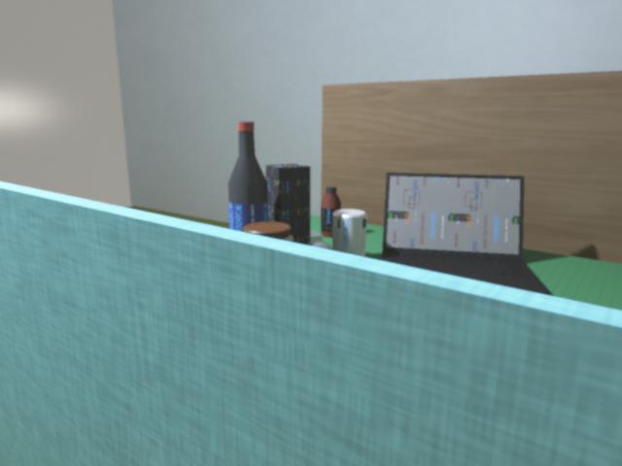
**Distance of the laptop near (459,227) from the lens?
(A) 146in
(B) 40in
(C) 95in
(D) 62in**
B

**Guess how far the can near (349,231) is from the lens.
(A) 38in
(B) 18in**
A

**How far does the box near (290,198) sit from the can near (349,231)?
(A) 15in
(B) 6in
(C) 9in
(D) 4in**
B

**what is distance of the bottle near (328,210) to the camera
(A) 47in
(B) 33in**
A

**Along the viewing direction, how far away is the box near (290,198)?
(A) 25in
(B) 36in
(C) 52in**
B

